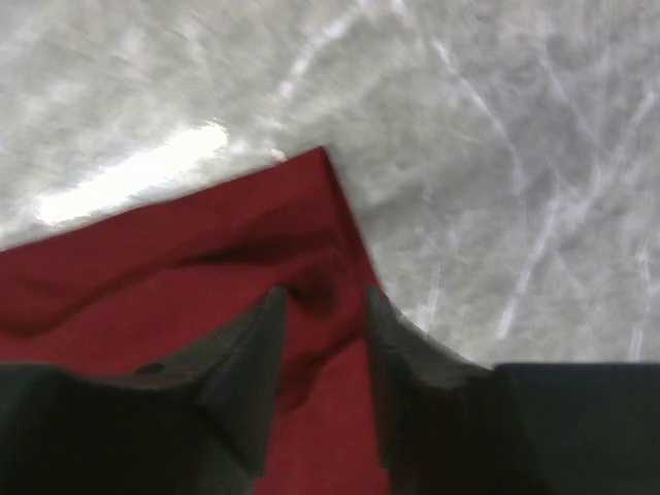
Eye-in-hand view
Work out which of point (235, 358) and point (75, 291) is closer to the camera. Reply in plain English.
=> In the comparison between point (235, 358) and point (75, 291), the closer to the camera is point (235, 358).
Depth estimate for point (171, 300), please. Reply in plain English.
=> In camera coordinates, point (171, 300) has a depth of 213 mm.
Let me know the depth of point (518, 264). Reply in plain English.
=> Measured from the camera, point (518, 264) is 216 mm away.
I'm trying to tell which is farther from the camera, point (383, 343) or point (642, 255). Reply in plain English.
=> Of the pair point (383, 343) and point (642, 255), the one farther out is point (642, 255).
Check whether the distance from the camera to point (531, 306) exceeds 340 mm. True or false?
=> False
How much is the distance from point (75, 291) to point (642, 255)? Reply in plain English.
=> Going straight from point (75, 291) to point (642, 255) covers 301 mm.
